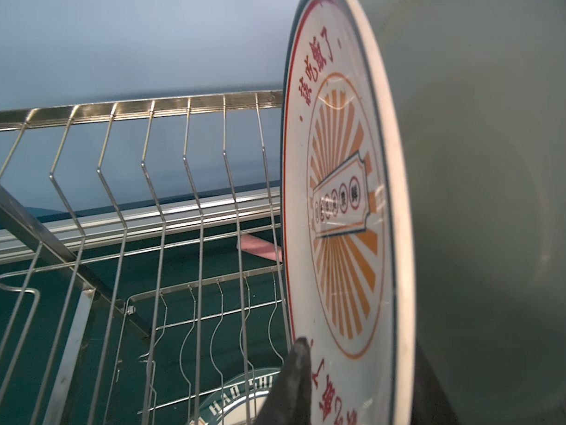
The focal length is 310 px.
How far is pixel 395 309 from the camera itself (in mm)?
57

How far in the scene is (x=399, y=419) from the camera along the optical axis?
0.06m

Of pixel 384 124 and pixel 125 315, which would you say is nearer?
pixel 384 124

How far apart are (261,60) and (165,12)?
0.338 ft

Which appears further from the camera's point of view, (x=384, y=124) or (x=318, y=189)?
(x=318, y=189)

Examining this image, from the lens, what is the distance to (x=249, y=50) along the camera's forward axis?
354mm

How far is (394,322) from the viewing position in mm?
58

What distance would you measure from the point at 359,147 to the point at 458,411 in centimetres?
12.0

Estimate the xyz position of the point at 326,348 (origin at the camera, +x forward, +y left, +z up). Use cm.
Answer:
(14.7, -2.1, -5.6)

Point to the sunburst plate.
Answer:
[345,206]

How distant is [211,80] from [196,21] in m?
0.07

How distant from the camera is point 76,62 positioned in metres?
0.35

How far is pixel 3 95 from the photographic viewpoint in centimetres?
36.9

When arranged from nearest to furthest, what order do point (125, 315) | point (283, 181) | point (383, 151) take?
point (383, 151) → point (283, 181) → point (125, 315)

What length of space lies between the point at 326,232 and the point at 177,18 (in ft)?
0.95

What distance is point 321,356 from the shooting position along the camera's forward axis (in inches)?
5.98

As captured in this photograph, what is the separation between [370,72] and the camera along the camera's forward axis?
0.06 meters

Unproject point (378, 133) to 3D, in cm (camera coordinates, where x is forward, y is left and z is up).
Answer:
(5.8, -1.9, 1.5)
